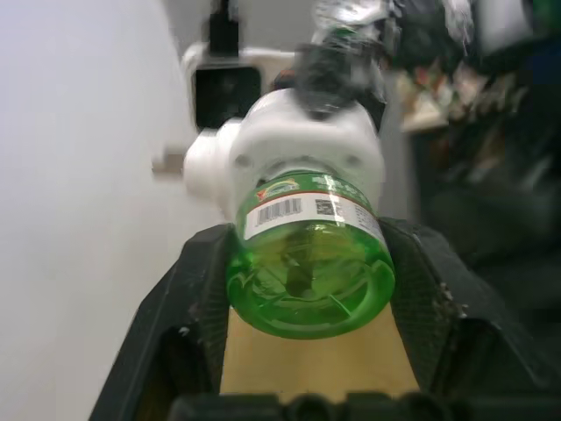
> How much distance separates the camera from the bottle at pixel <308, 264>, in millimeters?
84 millimeters.
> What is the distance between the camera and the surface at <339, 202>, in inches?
3.4 inches.
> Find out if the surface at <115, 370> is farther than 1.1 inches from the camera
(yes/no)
Yes.
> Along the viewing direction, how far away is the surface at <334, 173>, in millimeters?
111 millimeters.
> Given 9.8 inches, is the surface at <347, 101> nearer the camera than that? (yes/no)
Yes.
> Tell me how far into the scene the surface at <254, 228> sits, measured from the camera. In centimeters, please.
8.3 centimeters.
